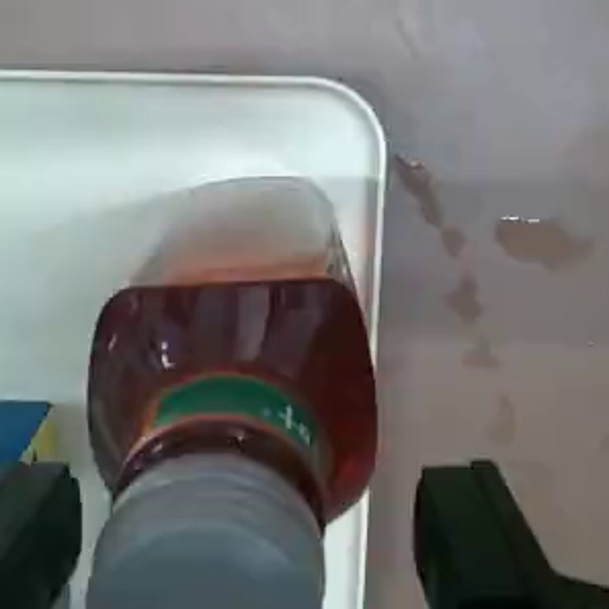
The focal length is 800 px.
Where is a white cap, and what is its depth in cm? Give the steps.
Pixel: (208, 560)
Endpoints: (89, 585), (322, 585)
Size in pixels = 322 - 89 = 233 px
True size ≈ 3.7 cm
Distance from the camera = focal length × true size / size in pixels = 800 × 3.7 / 233 = 12.7 cm
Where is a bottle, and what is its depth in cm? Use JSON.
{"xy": [232, 376], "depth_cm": 16.8}
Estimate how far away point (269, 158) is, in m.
0.36
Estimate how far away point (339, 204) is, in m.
0.36
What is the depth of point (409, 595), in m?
0.41
